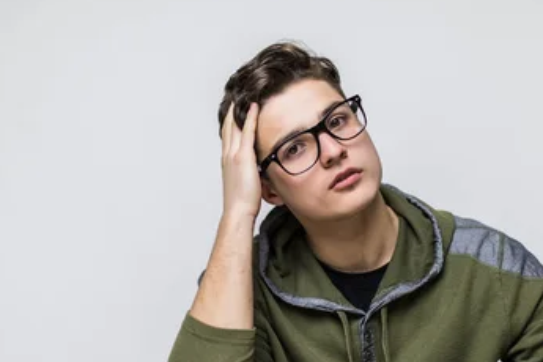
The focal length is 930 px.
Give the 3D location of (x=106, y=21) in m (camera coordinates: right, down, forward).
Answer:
(-0.41, -0.40, 2.35)

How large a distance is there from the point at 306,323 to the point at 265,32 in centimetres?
95

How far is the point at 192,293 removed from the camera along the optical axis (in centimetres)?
228

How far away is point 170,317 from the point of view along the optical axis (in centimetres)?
228

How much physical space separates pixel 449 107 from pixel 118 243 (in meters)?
0.87

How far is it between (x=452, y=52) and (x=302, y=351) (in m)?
1.01

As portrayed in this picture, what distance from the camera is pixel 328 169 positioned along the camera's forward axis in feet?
5.16

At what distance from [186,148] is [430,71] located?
623 millimetres

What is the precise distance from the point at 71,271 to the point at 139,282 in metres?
0.17

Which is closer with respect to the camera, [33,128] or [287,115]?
[287,115]

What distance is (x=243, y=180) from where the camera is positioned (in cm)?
156

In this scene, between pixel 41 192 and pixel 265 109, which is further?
pixel 41 192

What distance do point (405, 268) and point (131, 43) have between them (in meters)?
1.06

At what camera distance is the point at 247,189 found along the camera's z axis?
1549 millimetres

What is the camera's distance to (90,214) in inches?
90.4

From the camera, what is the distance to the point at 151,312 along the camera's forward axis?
2.28 m

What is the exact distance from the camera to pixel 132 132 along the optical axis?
2.31 meters

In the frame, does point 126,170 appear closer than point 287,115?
No

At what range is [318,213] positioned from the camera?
1.59m

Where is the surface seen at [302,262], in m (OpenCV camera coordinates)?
(0.06, 0.15, 1.66)

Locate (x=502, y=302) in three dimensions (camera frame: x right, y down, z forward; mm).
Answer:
(389, 205, 1561)
